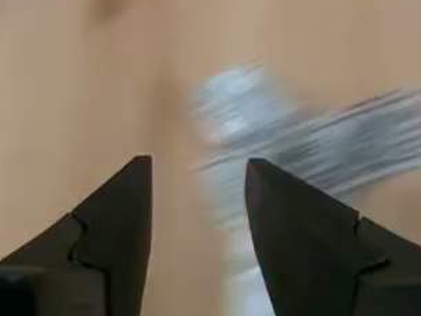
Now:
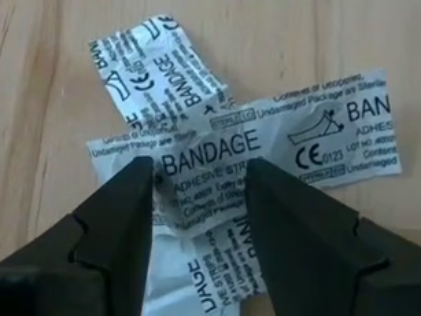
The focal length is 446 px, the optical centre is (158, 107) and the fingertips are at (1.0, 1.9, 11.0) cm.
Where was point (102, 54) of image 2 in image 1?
[203, 93]
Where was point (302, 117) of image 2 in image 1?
[354, 126]
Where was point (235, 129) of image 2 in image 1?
[302, 140]
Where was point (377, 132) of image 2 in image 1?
[414, 131]
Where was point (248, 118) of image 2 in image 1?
[312, 131]
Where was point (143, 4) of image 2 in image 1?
[234, 49]
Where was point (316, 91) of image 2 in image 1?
[368, 102]
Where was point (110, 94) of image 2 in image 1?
[210, 123]
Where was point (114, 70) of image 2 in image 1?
[213, 105]
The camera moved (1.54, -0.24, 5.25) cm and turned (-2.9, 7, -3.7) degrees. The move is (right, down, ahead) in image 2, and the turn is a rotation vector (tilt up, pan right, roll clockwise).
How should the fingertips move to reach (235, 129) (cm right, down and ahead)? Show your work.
Same point in image 1: (302, 140)
Lens distortion: too large to triangulate
Depth ≈ 11.0 cm
Right of the camera = (x - centre x) * depth / focal length = (235 - 158) * 11.0 / 446 = 1.9 cm
Down from the camera = (y - centre y) * depth / focal length = (129 - 107) * 11.0 / 446 = 0.5 cm
From the fingertips = (right, down, depth) - fingertips = (1.9, 0.5, 11.0) - (1.0, 1.9, 11.0) = (0.9, -1.4, 0.0) cm
Between the fingers? maybe
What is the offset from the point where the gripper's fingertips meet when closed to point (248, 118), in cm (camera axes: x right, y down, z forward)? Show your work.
Same point in image 1: (312, 131)
Lens distortion: small
Corrected for the turn = (312, 131) rotated by (2.9, -7, 3.7) degrees = (252, 116)
Shift in x = 252 - 248 = 4 px, too small to triangulate
Depth ≈ 11.0 cm
Right of the camera = (x - centre x) * depth / focal length = (248 - 158) * 11.0 / 446 = 2.2 cm
Down from the camera = (y - centre y) * depth / focal length = (118 - 107) * 11.0 / 446 = 0.3 cm
From the fingertips = (right, down, depth) - fingertips = (2.2, 0.3, 11.0) - (1.0, 1.9, 11.0) = (1.2, -1.6, 0.0) cm
Between the fingers? maybe
